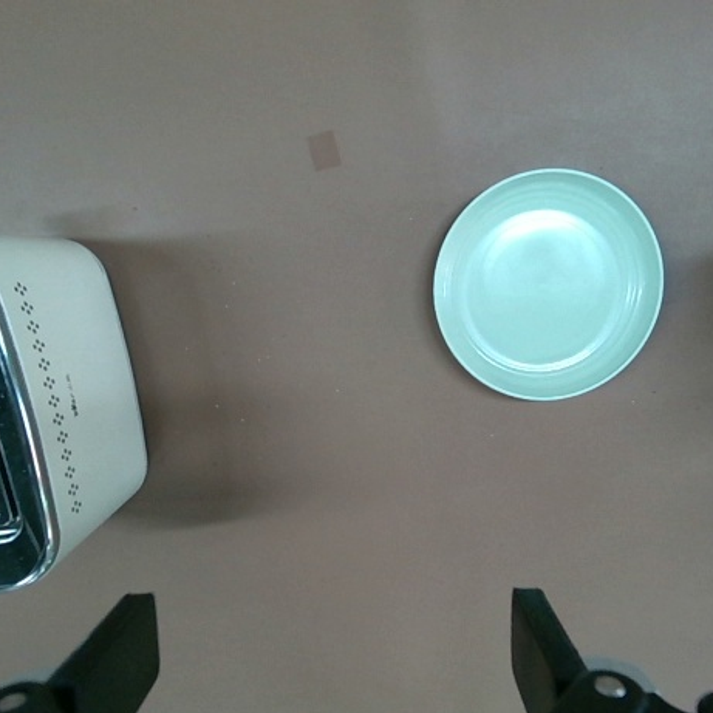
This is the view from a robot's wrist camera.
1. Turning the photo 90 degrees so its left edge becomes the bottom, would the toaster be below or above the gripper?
Below.
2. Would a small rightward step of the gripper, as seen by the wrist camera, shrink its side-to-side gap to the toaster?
No.
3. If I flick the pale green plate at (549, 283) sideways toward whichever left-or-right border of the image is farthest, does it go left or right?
Left.
